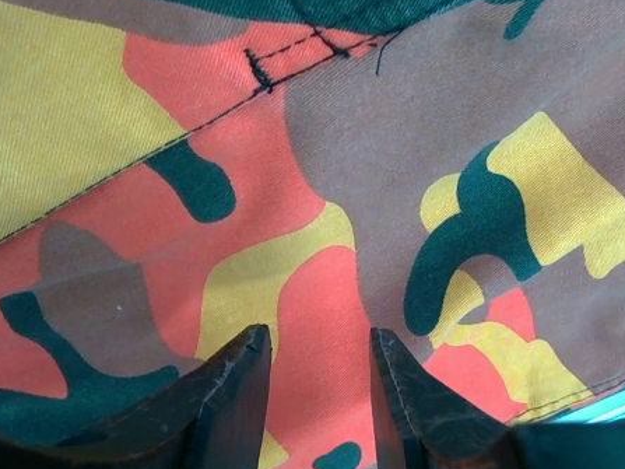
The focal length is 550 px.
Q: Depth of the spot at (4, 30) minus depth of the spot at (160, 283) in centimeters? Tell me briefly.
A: Around -4.8 cm, I think.
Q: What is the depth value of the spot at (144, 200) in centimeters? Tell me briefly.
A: Depth: 14.2 cm.
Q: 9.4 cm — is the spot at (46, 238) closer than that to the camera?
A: No
